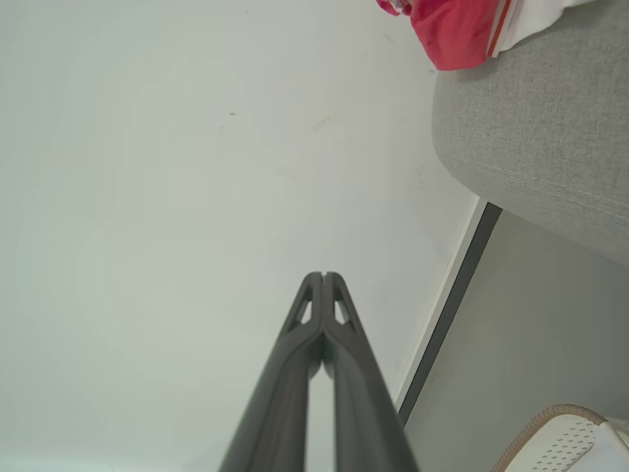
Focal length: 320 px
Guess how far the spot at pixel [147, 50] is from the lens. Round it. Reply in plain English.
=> The range from the camera to the spot at pixel [147, 50] is 56cm.
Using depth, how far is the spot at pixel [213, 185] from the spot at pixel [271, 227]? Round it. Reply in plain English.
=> The vector from the spot at pixel [213, 185] to the spot at pixel [271, 227] has a length of 14cm.
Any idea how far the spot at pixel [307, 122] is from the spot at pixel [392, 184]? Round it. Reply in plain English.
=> The Euclidean distance from the spot at pixel [307, 122] to the spot at pixel [392, 184] measures 21cm.
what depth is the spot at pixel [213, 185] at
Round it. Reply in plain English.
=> Seen from the camera, the spot at pixel [213, 185] lies at a depth of 64cm.
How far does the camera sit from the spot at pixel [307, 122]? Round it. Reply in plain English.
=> The spot at pixel [307, 122] lies at roughly 62cm from the camera.
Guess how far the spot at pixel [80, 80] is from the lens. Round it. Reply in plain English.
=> Relative to the camera, the spot at pixel [80, 80] sits at a depth of 57cm.
